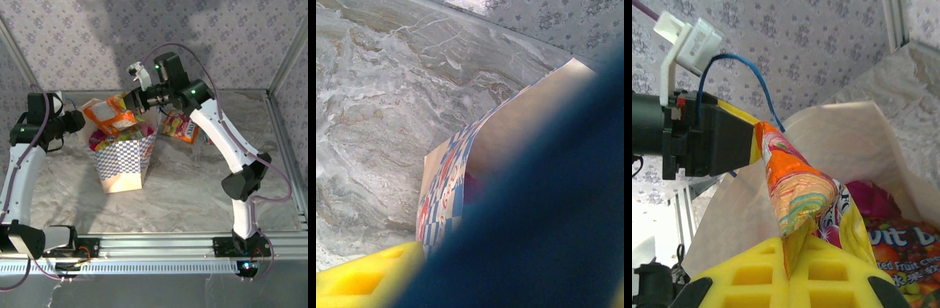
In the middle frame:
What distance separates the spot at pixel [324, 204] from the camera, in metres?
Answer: 0.323 m
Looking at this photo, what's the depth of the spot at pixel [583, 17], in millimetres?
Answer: 497 mm
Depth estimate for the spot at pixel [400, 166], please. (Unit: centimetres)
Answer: 36.9 cm
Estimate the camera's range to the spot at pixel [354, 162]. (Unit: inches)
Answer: 13.7 in
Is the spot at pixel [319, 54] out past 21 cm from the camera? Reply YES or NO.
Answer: YES
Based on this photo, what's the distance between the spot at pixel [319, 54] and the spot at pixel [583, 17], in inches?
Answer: 18.1 in
